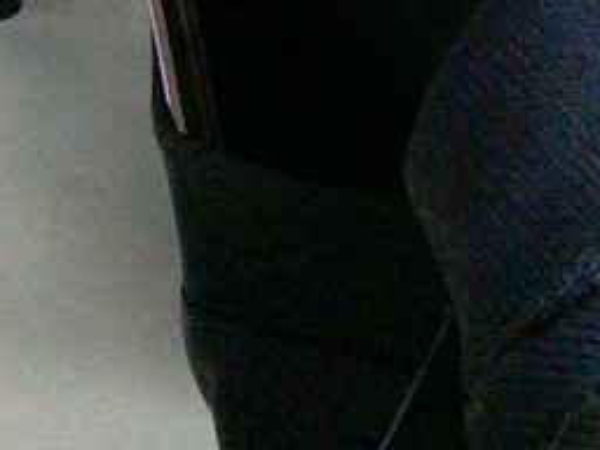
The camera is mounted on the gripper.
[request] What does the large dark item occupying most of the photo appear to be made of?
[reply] Woven or knitted fabric
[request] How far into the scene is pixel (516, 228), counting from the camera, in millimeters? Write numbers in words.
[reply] Sixty-six millimetres.
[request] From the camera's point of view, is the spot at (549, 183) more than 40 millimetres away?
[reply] Yes.
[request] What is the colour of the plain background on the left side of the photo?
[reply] Greyish beige
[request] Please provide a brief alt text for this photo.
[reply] Dim close-up of folded textile items
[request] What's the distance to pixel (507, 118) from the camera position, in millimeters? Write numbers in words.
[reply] Sixty-five millimetres.
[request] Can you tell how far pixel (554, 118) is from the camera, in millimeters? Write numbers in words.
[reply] Sixty-five millimetres.
